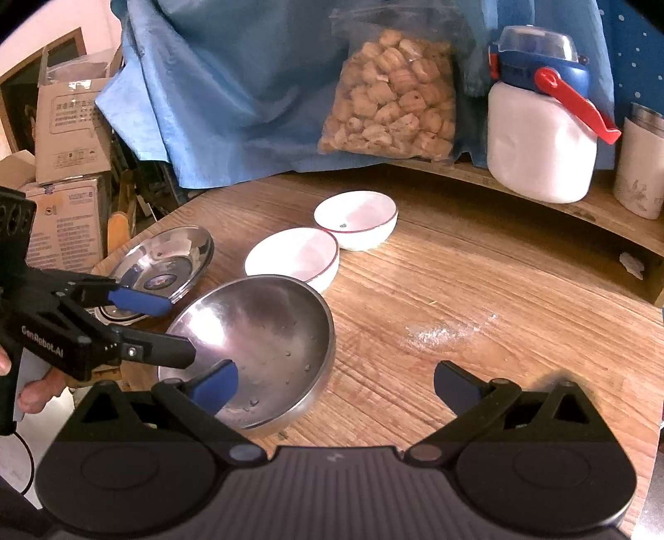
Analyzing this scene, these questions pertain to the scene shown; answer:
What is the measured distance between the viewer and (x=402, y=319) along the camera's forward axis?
24.4 centimetres

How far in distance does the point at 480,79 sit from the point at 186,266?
1.284 feet

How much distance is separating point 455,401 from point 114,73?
699 millimetres

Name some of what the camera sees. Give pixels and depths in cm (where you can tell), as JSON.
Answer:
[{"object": "raised wooden shelf", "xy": [603, 214]}, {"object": "shallow steel plate", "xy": [166, 258], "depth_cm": 35.4}, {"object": "steel cup", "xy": [643, 166]}, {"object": "deep steel bowl", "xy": [266, 332], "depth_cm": 19.6}, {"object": "blue lid", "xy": [515, 71], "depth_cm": 17.2}]

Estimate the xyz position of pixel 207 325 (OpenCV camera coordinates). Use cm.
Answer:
(-9.0, 2.6, 20.0)

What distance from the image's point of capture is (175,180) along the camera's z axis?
0.498m

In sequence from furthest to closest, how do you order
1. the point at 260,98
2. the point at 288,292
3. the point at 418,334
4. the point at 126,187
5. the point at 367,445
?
1. the point at 126,187
2. the point at 260,98
3. the point at 418,334
4. the point at 288,292
5. the point at 367,445

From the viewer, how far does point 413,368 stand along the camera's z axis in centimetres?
20.9

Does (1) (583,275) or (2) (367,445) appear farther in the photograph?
(1) (583,275)

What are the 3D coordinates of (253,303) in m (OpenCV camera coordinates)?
(-0.056, 0.011, 0.204)

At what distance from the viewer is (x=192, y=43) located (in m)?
0.351

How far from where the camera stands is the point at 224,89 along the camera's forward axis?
418mm

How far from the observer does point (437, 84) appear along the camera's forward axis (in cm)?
25.6

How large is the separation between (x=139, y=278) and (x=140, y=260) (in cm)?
2.7

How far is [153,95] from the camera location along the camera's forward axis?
0.369 meters

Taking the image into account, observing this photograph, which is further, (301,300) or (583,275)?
(583,275)

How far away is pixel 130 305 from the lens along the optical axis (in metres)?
0.222

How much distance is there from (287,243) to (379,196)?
118 millimetres
